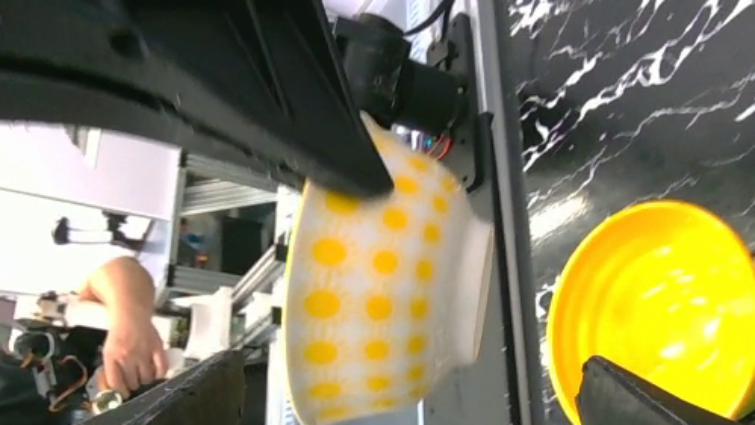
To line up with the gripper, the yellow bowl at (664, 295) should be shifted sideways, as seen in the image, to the left.
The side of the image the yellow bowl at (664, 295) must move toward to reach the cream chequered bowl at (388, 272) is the left.
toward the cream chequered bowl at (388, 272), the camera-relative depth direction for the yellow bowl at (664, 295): closer
